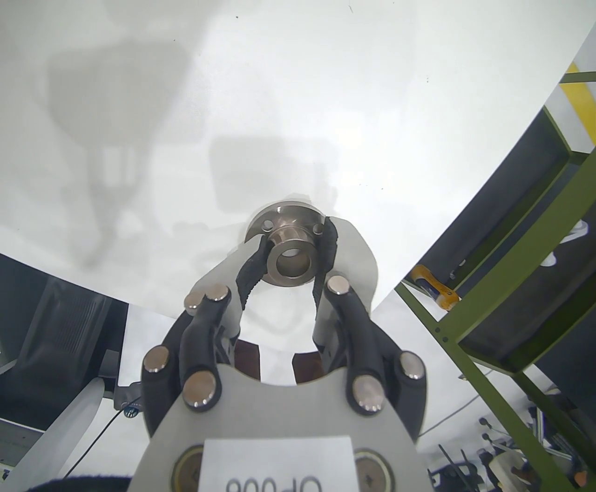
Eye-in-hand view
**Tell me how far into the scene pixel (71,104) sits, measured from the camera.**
About 10.0 cm from the camera.

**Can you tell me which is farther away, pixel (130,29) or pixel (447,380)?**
That's pixel (447,380).

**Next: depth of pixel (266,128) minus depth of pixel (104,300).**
Approximately -43.4 cm.

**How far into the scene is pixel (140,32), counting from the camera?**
Its depth is about 9.1 cm.

